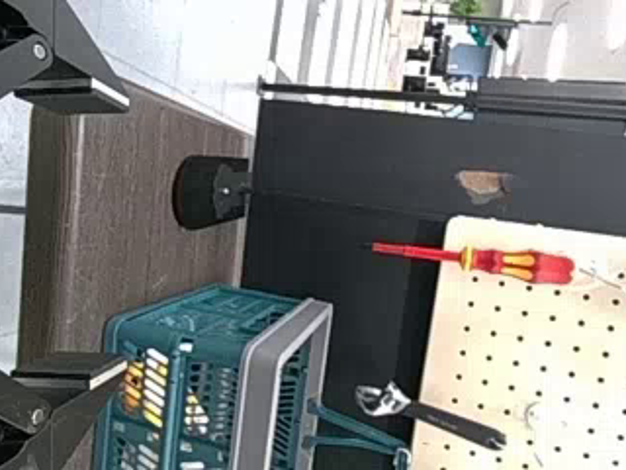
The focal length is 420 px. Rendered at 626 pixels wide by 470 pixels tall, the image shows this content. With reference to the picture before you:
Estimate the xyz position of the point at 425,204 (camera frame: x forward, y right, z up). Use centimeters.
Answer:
(55.7, 14.8, 4.0)

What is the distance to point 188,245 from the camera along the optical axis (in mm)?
484

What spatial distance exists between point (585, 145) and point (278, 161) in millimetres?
397

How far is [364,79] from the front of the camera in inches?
148.03

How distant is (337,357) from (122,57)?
101.7 cm

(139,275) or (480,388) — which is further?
(480,388)

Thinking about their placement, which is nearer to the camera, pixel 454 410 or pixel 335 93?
pixel 454 410

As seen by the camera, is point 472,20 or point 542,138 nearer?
point 542,138

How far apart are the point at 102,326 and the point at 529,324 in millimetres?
437

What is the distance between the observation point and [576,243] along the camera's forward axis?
451 millimetres

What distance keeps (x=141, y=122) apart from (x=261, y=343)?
0.730 ft

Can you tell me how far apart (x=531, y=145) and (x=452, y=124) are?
0.330 ft

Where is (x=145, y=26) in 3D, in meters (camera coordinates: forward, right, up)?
(1.204, -0.478, 0.596)

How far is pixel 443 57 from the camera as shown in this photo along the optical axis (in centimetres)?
399.1

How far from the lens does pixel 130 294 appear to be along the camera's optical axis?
0.392 meters

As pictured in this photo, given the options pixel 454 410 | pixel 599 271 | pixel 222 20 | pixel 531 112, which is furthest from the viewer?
pixel 531 112

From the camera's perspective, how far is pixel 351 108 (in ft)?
1.913

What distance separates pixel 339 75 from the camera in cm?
316.3

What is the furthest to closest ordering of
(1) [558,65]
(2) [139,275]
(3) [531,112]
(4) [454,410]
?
(1) [558,65] > (3) [531,112] > (4) [454,410] > (2) [139,275]

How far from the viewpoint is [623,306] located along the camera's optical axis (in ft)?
1.469

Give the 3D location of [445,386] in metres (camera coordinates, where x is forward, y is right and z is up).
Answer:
(0.498, 0.156, -0.180)

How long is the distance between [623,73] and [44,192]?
4636 millimetres

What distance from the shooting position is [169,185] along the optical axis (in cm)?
43.4
